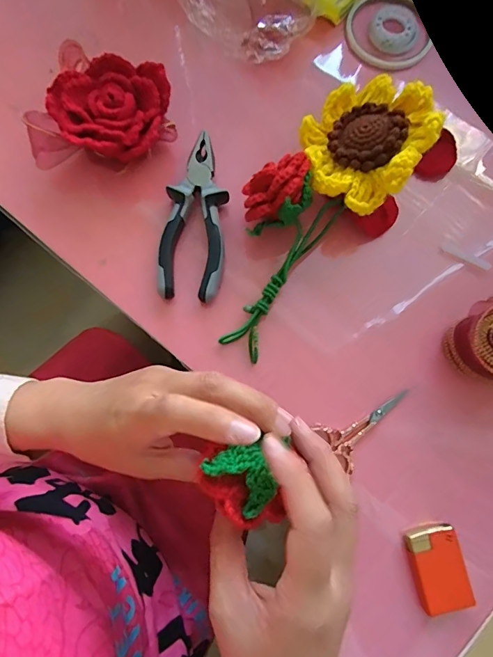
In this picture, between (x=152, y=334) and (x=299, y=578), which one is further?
(x=152, y=334)

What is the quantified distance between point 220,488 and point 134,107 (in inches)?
12.39

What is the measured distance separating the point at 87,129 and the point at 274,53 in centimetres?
17.9

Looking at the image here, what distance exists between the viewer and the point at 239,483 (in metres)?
0.216

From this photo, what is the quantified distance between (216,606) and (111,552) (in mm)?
197

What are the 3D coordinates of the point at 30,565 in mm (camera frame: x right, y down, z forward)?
(-133, 147, 246)

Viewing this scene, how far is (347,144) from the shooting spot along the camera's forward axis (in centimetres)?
32.3

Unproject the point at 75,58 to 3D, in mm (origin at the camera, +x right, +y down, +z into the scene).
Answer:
(-155, -245, 359)

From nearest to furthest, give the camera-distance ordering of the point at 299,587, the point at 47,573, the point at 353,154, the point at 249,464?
the point at 299,587
the point at 249,464
the point at 47,573
the point at 353,154

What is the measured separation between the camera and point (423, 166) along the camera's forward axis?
1.223 feet

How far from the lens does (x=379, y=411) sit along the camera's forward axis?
33.2cm

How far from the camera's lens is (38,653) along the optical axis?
202 millimetres

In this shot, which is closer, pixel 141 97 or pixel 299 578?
pixel 299 578

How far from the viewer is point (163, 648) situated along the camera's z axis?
414 millimetres

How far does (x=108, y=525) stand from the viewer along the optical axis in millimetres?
410

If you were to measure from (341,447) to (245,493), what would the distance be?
0.135m

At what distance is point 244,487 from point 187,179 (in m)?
0.263

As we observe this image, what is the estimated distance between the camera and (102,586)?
0.317 m

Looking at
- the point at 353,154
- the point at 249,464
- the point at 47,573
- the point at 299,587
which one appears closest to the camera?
the point at 299,587

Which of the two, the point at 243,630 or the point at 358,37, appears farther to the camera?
the point at 358,37

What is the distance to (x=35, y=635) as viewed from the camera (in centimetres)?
20.7

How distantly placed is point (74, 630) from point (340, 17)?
558 mm

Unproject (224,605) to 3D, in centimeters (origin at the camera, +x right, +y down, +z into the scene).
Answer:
(-1.1, 14.5, 20.8)
